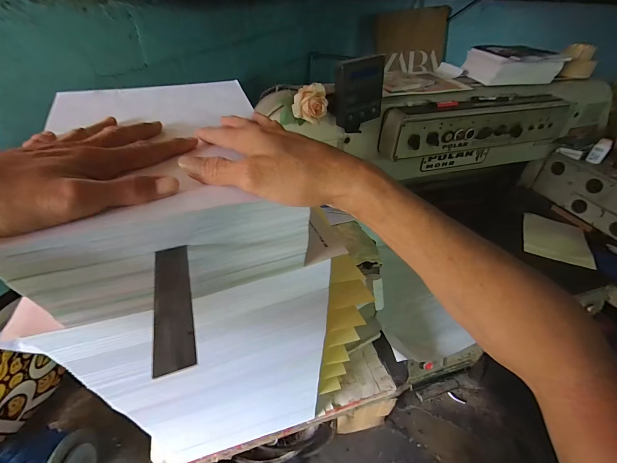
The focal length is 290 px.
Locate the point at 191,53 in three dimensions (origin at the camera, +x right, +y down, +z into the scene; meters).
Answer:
(-0.551, -0.836, 1.381)

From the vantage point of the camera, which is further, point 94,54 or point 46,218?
point 94,54

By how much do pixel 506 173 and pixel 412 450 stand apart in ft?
4.390

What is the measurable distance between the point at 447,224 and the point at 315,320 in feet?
0.761

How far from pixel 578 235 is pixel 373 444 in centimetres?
125.6

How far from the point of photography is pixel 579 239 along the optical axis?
3.697 ft

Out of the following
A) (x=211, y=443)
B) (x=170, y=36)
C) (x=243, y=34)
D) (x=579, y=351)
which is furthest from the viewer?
(x=243, y=34)

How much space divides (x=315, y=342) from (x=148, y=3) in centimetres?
134.0

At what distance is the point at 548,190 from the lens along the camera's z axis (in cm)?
119.8

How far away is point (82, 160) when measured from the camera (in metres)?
0.207

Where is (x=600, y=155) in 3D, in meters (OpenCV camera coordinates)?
(1.042, -0.270, 1.049)

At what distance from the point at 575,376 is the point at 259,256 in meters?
0.265

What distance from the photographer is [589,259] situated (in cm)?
110.4

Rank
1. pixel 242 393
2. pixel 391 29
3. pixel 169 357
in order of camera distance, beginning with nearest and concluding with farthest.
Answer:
pixel 169 357, pixel 242 393, pixel 391 29

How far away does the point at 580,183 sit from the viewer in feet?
3.594

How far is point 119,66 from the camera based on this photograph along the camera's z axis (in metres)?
1.034

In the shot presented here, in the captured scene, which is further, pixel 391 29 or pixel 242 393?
pixel 391 29

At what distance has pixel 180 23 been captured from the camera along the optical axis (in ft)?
4.103

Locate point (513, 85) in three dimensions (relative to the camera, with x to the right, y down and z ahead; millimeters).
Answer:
(667, -475, 957)

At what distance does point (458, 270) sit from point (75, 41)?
1.171 m

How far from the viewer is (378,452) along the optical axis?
4.492ft

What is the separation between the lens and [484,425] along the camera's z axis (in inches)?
56.54
